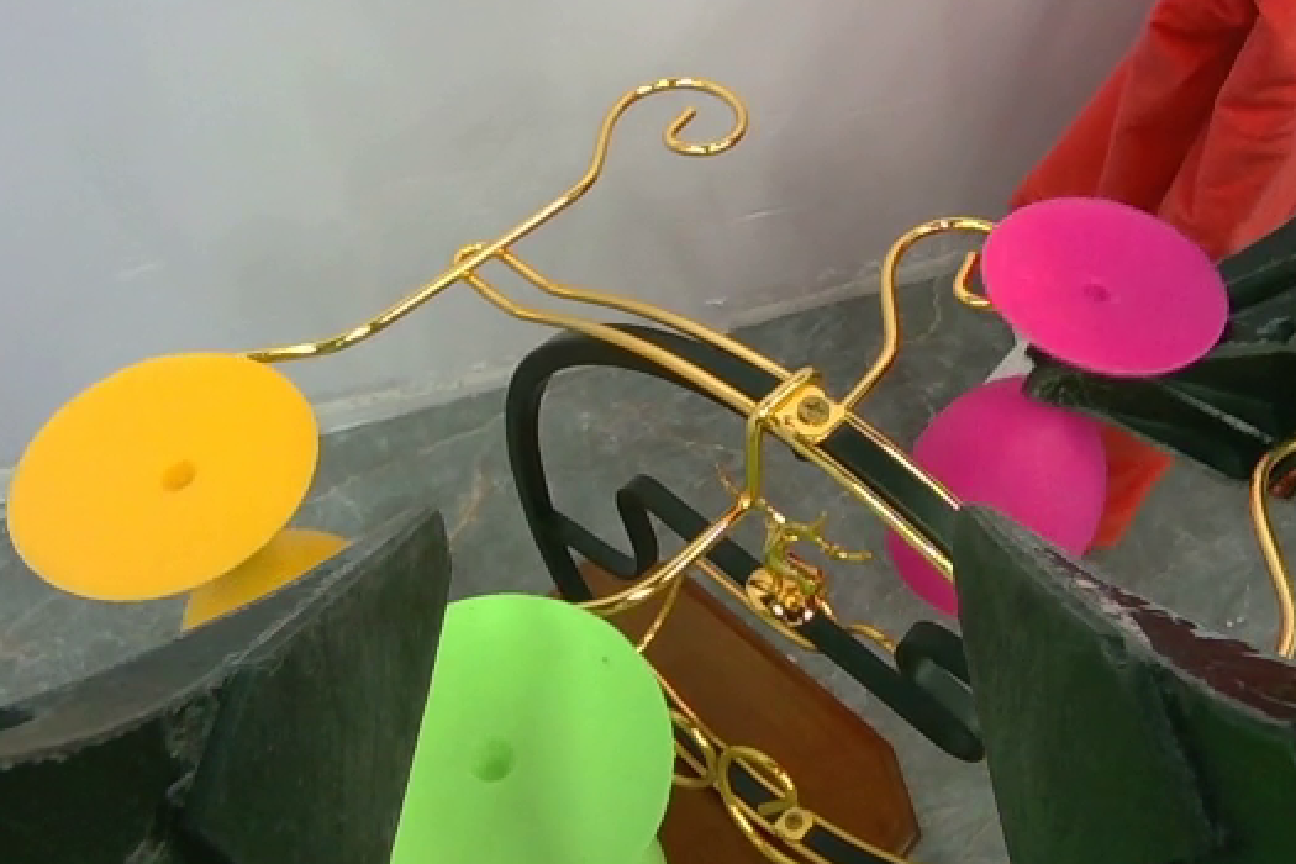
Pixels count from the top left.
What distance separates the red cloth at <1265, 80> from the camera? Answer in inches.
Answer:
I'd say 12.2 in.
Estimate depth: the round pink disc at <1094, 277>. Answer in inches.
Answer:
11.8 in.
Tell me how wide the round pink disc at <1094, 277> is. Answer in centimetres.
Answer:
7.4 cm, roughly.
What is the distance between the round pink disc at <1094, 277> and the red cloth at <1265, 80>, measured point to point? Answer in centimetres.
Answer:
Approximately 9.0 cm.
